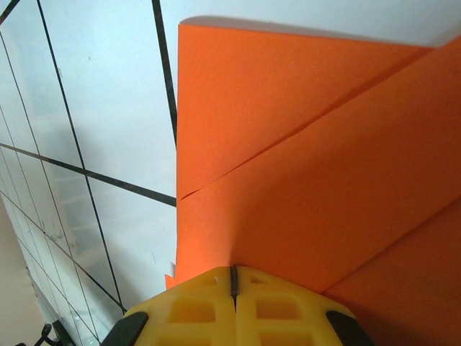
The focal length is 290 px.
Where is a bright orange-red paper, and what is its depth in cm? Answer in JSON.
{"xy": [319, 144], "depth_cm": 6.0}
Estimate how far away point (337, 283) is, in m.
0.069
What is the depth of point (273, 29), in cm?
6.0
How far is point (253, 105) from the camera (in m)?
0.069
